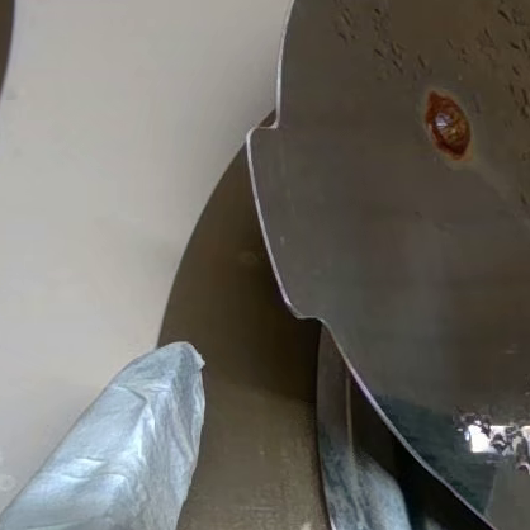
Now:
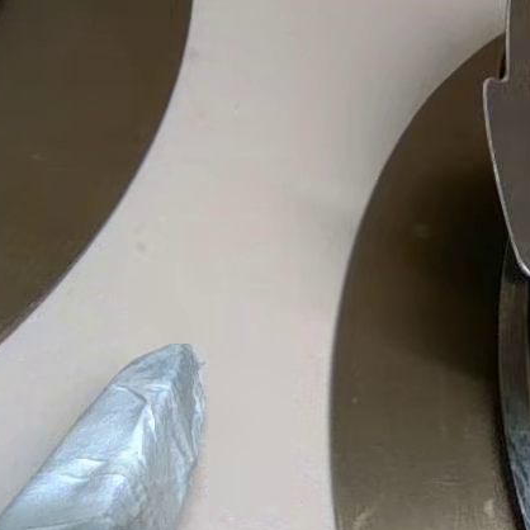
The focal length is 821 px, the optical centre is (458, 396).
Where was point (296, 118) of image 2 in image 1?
[119, 151]
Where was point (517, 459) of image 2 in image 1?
[331, 484]
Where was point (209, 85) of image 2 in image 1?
[28, 123]
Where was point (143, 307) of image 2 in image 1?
out of view
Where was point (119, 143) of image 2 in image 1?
out of view
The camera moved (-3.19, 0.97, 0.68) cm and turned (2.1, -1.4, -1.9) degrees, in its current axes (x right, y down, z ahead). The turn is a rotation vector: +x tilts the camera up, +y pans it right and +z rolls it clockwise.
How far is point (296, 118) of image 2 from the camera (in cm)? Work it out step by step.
Same point in image 1: (119, 151)
Lens distortion: small
Without the rotation = (119, 151) rotated by (-2.1, 1.4, 1.9) degrees = (153, 175)
Disparity in x = 153 - 296 = -143 px
Pixels from centre = 153 - 458 = -305 px
Depth = (focal length * move right - pixels from centre * move ahead) / disparity = (821 * (-3.19) - (-305) * 0.68) / (-143) = (-2618.99 - (-207.4)) / (-143) = -2411.59 / (-143) = 16.9 cm
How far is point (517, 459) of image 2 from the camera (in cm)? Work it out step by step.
Same point in image 1: (331, 484)
Lens distortion: small
Without the rotation = (331, 484) rotated by (-2.1, 1.4, 1.9) degrees = (348, 510)
Disparity in x = 348 - 517 = -169 px
Pixels from centre = 348 - 458 = -110 px
Depth = (focal length * move right - pixels from centre * move ahead) / disparity = (821 * (-3.19) - (-110) * 0.68) / (-169) = (-2618.99 - (-74.8)) / (-169) = -2544.19 / (-169) = 15.1 cm
